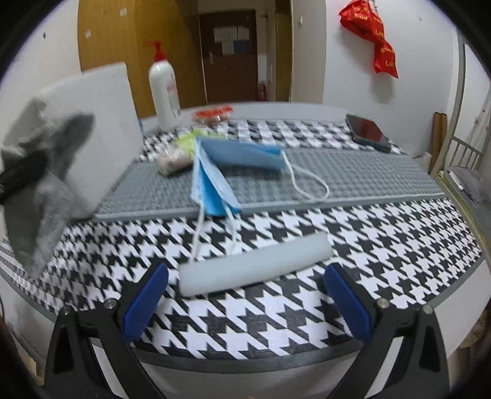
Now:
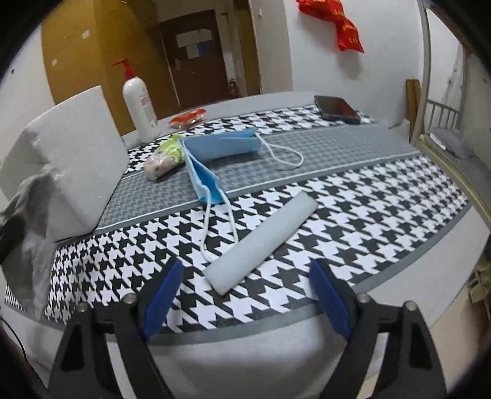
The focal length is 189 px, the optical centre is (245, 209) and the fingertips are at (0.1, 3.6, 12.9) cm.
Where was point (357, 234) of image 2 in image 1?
[374, 279]
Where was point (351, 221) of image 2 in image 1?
[371, 264]
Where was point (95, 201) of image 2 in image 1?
[98, 185]
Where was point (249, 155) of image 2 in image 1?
[273, 171]
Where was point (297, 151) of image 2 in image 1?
[323, 177]
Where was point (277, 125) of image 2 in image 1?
[306, 138]
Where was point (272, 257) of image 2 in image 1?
[281, 293]
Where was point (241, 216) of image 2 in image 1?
[254, 238]
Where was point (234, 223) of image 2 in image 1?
[243, 244]
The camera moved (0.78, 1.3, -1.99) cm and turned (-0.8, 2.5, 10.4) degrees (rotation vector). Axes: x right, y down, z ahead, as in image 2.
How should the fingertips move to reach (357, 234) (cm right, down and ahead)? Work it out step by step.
Match in image 1: (374, 279)
Lens distortion: too large to triangulate
Depth ≈ 13.5 cm
Right of the camera ≈ 9.2 cm
Down from the camera ≈ 2.1 cm
Offset = (right, down, depth) − fingertips = (9.2, 2.1, 13.5) − (0.1, 3.6, 12.9) = (9.1, -1.5, 0.6) cm
Between the fingers? no
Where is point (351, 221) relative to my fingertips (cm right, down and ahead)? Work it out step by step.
Match in image 1: (371, 264)
Lens distortion: too large to triangulate
Depth ≈ 14.5 cm
Right of the camera ≈ 9.2 cm
Down from the camera ≈ 1.1 cm
Offset = (right, down, depth) − fingertips = (9.2, 1.1, 14.5) − (0.1, 3.6, 12.9) = (9.1, -2.5, 1.6) cm
Between the fingers? no
